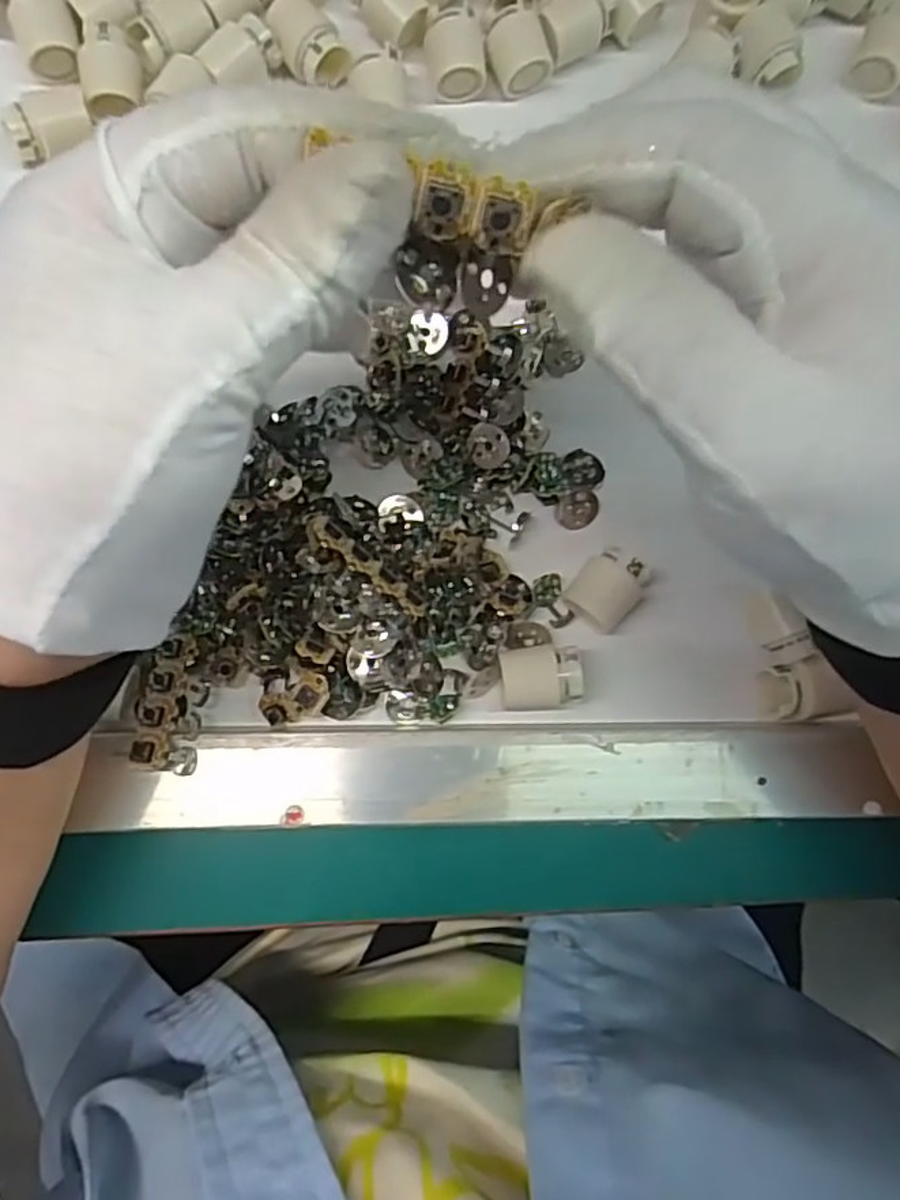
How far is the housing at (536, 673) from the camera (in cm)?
25.7
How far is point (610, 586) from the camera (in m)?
0.254
